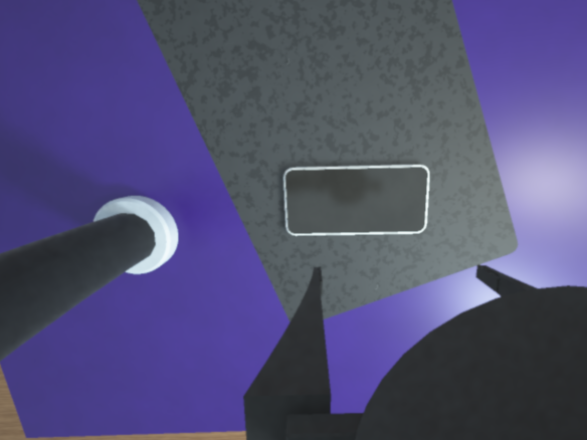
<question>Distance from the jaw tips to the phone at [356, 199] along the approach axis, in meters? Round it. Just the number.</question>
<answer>0.16</answer>
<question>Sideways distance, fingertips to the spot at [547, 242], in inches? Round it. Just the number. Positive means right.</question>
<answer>9</answer>
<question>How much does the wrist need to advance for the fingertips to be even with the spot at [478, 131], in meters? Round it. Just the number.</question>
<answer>0.17</answer>
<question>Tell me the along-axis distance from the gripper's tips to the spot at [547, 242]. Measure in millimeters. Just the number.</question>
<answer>162</answer>
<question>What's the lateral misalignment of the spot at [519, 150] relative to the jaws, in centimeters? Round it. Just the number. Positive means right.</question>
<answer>18</answer>
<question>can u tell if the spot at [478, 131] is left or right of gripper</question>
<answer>right</answer>
